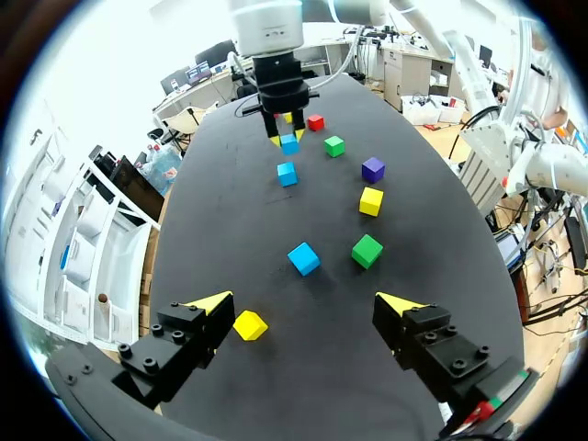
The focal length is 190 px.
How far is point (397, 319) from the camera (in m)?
0.074
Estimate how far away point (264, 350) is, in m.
0.226
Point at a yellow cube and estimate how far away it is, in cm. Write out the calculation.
Location: (370, 202)
Endpoints: (367, 213), (374, 189)
Span in pixels = √((374 − 367)² + (213 − 189)²) = 25 px
Actual span ≈ 3.9 cm
Distance = focal length × actual span ÷ span in pixels = 190 × 3.9 ÷ 25 = 29.6 cm
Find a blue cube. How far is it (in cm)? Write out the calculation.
Location: (305, 259)
Endpoints: (296, 248), (312, 269)
Span in pixels = √((312 − 296)² + (269 − 248)²) = 26 px
Actual span ≈ 3.6 cm
Distance = focal length × actual span ÷ span in pixels = 190 × 3.6 ÷ 26 = 26.3 cm
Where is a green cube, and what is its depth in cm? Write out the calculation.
Location: (366, 252)
Endpoints: (357, 261), (375, 240)
Span in pixels = √((375 − 357)² + (261 − 240)²) = 28 px
Actual span ≈ 3.7 cm
Distance = focal length × actual span ÷ span in pixels = 190 × 3.7 ÷ 28 = 25.1 cm
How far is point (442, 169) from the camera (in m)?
0.316
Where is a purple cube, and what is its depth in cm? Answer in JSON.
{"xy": [372, 169], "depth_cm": 30.8}
